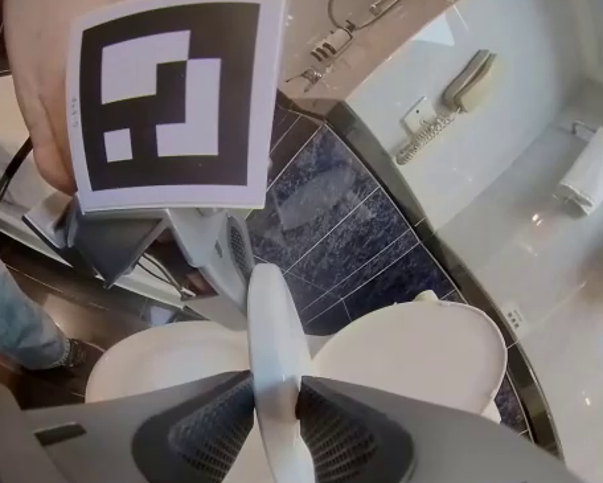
Which of point [419, 117] and point [352, 241] is at the front, depth-wise?
=> Pretty sure it's point [419, 117].
Does the camera see point [318, 129] at a greater distance than point [390, 197]? Return a boolean.
=> false
Say whether point [139, 303] is located less than 30 cm from the camera that shot this. Return a boolean.
=> false
Work out how far point [279, 253] is from the camera's viewpoint.
=> Around 63.9 cm.
